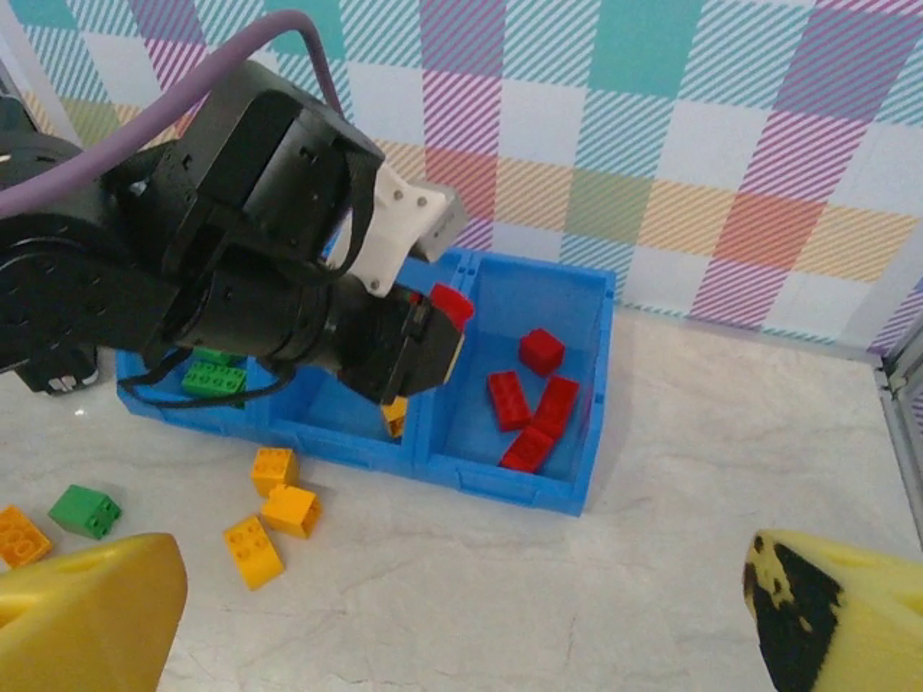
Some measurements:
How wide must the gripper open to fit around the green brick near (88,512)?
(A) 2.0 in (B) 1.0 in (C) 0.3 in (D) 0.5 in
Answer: A
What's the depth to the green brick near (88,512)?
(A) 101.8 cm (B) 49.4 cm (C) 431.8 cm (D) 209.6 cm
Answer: B
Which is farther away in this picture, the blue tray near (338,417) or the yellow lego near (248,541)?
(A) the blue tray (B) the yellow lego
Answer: A
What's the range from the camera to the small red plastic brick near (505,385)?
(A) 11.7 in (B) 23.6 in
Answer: B
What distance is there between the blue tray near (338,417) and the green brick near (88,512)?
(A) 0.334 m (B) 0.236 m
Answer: B
